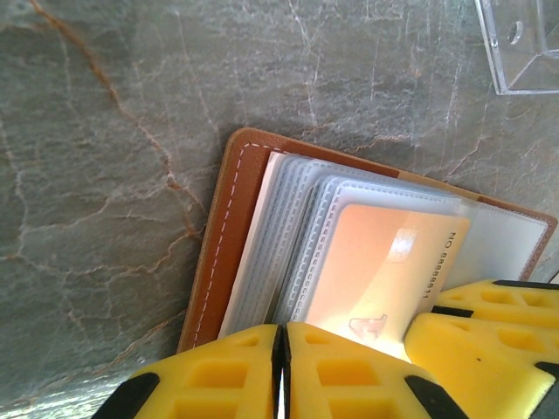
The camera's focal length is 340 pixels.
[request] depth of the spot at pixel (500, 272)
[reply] The depth is 15.3 centimeters.
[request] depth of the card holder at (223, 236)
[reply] The depth is 8.0 centimeters.
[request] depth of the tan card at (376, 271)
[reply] The depth is 9.7 centimeters.
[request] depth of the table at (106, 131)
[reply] The depth is 6.5 centimeters.
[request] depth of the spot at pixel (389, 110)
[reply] The depth is 10.0 centimeters.
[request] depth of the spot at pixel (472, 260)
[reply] The depth is 13.5 centimeters.
